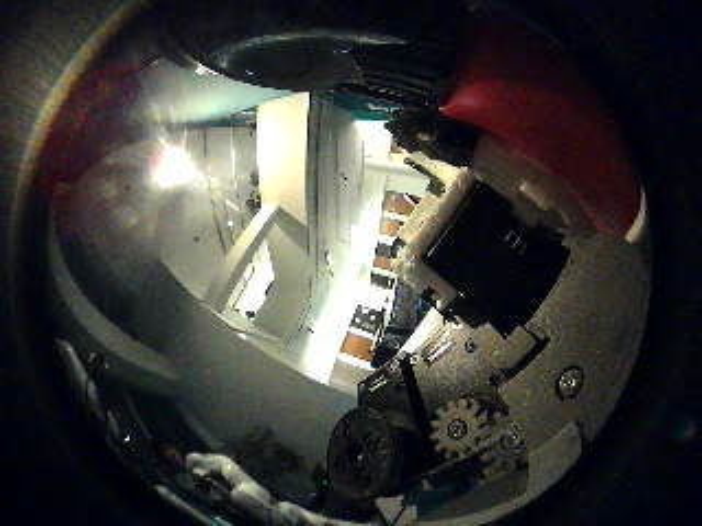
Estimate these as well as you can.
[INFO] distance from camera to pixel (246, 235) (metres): 3.169
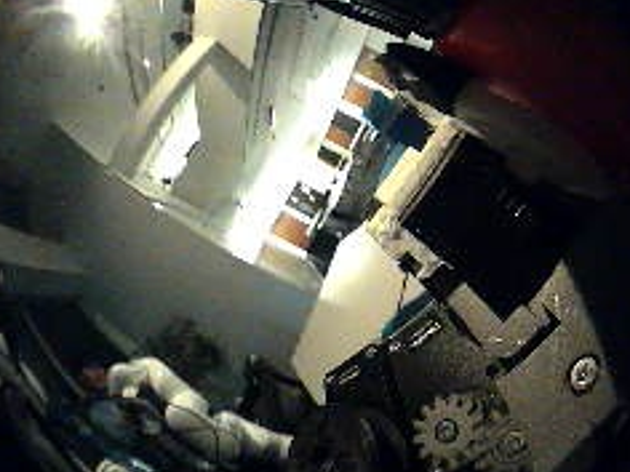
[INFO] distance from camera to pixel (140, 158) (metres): 2.140
